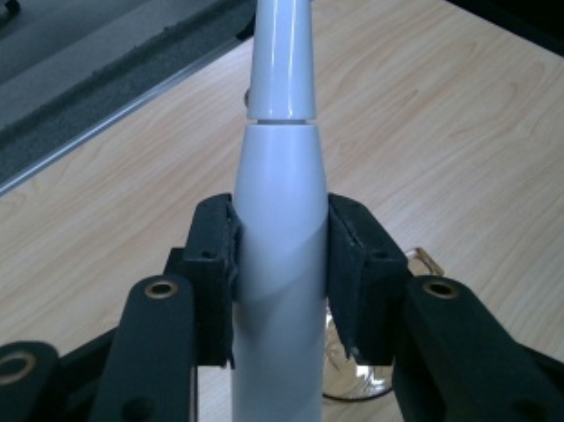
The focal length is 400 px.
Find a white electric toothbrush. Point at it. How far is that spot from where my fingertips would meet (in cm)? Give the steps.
Where the fingertips would meet: pixel (271, 230), depth ≈ 11.4 cm
White electric toothbrush: pixel (282, 200), depth ≈ 8.9 cm
Forward = object depth − fingertip depth = 8.9 − 11.4 = -2.5 cm
Right of the fingertips ≈ 0.0 cm
Down from the fingertips ≈ -0.9 cm
Straight-line distance = √(forward² + right² + down²) = √((-2.5)² + 0.0² + (-0.9)²) = 2.7 cm
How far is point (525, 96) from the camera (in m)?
0.375
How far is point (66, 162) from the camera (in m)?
0.397
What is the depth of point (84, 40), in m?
1.454
